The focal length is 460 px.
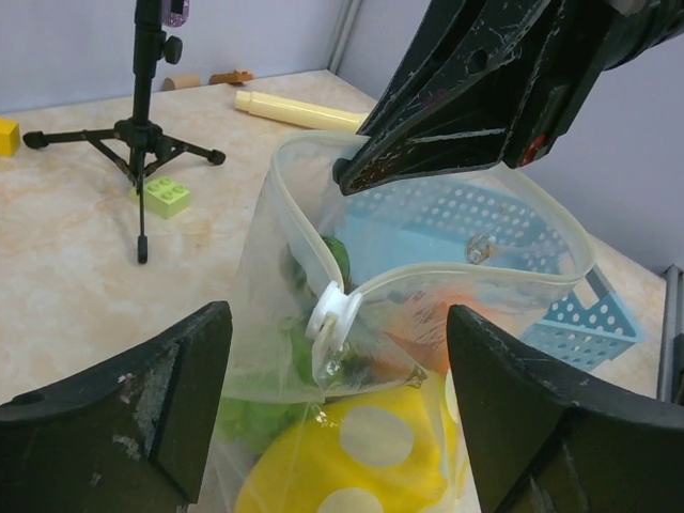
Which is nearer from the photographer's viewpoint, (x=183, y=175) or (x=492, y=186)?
(x=492, y=186)

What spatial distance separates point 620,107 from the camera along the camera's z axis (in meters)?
0.725

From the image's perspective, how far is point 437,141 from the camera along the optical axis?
0.216 metres

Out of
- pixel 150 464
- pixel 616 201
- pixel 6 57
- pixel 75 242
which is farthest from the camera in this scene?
pixel 616 201

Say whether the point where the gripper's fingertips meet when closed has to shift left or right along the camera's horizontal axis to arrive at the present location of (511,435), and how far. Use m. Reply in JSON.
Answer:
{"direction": "right", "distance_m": 0.036}

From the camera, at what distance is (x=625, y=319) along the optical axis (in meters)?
0.434

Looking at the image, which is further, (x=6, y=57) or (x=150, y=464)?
(x=6, y=57)

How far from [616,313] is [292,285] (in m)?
0.409

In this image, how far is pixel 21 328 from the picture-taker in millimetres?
315

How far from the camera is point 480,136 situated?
0.709 feet

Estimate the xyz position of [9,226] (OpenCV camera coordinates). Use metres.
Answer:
(-0.277, -0.025, 0.375)

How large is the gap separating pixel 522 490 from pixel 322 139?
155mm

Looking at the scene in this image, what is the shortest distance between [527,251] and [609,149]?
619 mm

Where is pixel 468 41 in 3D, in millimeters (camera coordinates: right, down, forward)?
(49, -83, 179)

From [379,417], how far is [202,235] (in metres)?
0.310

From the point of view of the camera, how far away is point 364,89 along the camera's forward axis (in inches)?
37.67

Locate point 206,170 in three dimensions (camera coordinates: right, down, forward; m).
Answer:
(-0.156, -0.099, 0.528)

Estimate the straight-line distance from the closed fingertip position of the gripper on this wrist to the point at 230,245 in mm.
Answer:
320

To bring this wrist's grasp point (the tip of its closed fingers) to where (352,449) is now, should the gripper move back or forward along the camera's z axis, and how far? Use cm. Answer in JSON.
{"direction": "forward", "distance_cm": 3.7}

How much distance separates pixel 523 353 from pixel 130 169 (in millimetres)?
430

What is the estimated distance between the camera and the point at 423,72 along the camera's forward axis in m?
0.194

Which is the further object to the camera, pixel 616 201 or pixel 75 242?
pixel 616 201

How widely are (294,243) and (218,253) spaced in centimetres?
30.7

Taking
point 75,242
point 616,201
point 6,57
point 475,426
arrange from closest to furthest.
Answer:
point 475,426
point 75,242
point 6,57
point 616,201

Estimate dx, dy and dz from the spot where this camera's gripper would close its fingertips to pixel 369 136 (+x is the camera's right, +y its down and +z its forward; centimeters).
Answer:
(1.5, -7.3, 5.9)

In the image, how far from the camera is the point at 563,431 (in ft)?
0.234

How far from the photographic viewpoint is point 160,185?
0.448 metres
